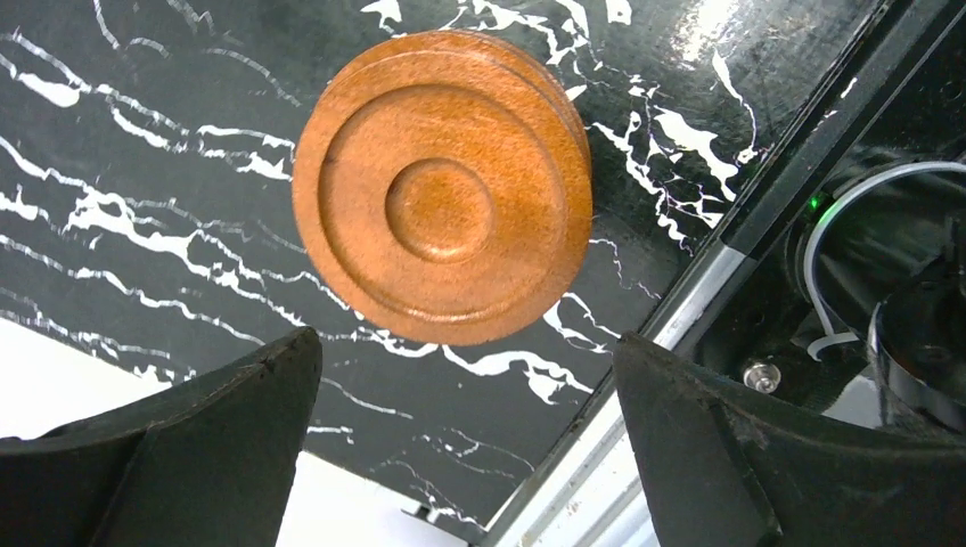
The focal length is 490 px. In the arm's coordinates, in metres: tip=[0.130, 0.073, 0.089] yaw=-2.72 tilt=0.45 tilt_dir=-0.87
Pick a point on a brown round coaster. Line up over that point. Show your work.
Brown round coaster: pixel (441, 185)
Where the gripper would land: (482, 277)
Error right in the picture ≈ -0.016 m
Error up in the picture ≈ 0.033 m
Picture right, in the arm's axes = (cos(yaw), sin(yaw)) = (cos(-2.72), sin(-2.72)) = (-0.912, -0.409)
Picture up, in the arm's axes = (-sin(yaw), cos(yaw)) = (0.409, -0.912)
Move = error right × picture right + error up × picture up = -0.016 × (-0.912, -0.409) + 0.033 × (0.409, -0.912) = (0.028, -0.024) m
Target = tip + move = (0.130, 0.073) + (0.028, -0.024) = (0.158, 0.049) m
Length of the move = √(0.028² + (-0.024)²) = 0.037 m
Lined up to begin with (within 0.02 m)? 0.037 ≥ 0.02, so no
